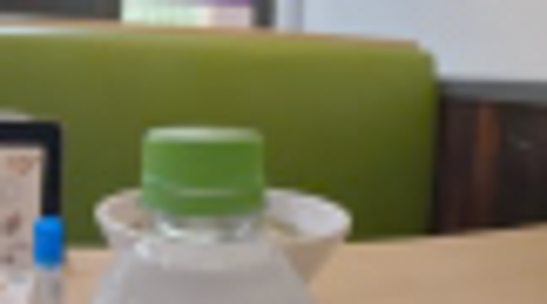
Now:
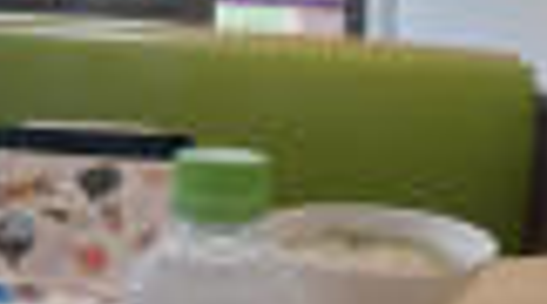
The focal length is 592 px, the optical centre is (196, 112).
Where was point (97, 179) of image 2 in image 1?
out of view
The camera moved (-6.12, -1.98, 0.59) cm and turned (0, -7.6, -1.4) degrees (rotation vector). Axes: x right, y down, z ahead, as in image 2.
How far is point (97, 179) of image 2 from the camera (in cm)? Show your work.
In image 1: out of view, so can't triangulate
Depth by eye: about 62.6 cm
